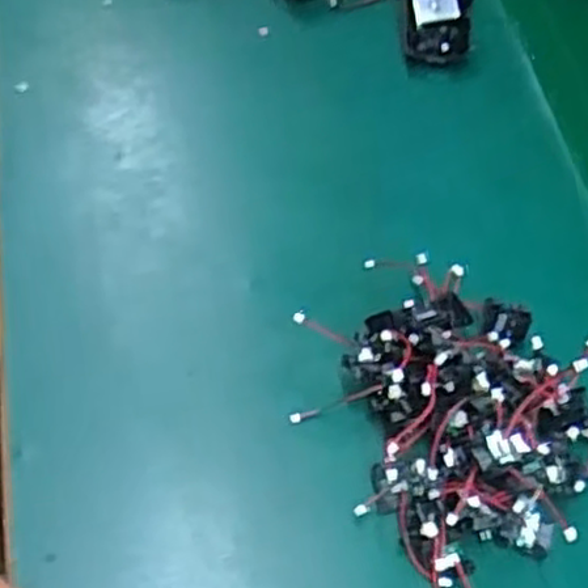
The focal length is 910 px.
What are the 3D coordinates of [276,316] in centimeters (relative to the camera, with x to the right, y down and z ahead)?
(-1.0, 1.2, 48.8)

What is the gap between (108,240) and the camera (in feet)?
1.654

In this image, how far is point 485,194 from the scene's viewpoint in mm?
538

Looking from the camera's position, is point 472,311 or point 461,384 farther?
point 472,311

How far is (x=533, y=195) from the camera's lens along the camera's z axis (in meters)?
0.541

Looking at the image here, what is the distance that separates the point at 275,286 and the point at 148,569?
0.166 m

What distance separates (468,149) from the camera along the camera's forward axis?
21.91 inches

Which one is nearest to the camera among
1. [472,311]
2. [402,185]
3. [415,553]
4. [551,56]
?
[415,553]

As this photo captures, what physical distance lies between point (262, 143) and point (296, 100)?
0.042 metres

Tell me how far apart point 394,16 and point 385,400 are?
0.282 metres

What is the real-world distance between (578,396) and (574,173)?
0.505 ft

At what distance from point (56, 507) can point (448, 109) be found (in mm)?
338

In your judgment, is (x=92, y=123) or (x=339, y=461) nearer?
(x=339, y=461)

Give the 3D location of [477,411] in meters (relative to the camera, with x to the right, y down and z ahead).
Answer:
(0.086, 0.056, 0.432)

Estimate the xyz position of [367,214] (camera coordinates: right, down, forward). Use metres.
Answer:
(0.041, -0.046, 0.525)

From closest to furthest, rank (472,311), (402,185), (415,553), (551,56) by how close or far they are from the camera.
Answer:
(415,553) → (472,311) → (402,185) → (551,56)

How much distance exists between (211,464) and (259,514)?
0.034 meters

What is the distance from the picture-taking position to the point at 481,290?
1.668 ft

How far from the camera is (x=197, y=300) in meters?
0.489

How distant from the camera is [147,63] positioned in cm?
56.9

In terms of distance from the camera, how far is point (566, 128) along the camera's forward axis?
564mm

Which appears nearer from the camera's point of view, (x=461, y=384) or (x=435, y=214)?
(x=461, y=384)

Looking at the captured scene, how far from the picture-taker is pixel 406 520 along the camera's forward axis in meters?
0.424
